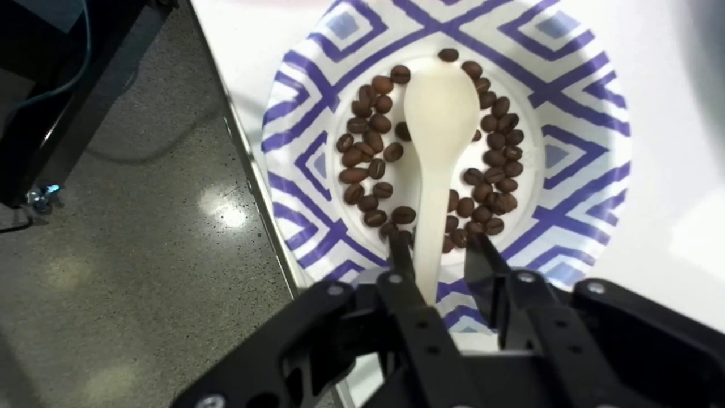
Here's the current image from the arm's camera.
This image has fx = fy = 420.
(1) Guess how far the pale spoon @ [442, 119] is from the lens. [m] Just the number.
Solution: 0.181
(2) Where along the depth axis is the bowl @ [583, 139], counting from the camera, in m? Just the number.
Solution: 0.184
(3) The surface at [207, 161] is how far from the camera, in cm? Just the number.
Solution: 102.6
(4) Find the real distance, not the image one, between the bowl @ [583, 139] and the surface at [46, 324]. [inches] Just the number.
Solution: 49.5
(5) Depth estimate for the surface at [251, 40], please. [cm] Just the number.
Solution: 18.6
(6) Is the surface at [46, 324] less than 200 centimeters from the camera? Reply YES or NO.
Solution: YES
